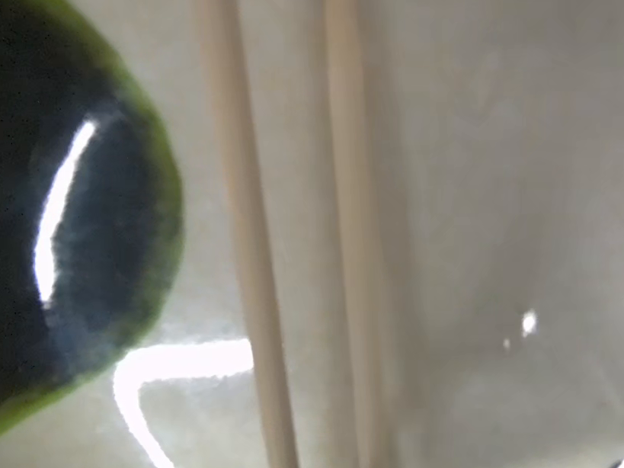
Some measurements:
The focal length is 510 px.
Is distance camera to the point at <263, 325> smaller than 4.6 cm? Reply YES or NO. NO
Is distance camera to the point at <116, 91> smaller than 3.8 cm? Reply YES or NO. NO
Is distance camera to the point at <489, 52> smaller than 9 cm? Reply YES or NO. YES
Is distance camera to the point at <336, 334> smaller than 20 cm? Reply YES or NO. YES
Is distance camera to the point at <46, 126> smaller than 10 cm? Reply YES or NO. YES
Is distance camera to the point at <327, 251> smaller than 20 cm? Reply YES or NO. YES
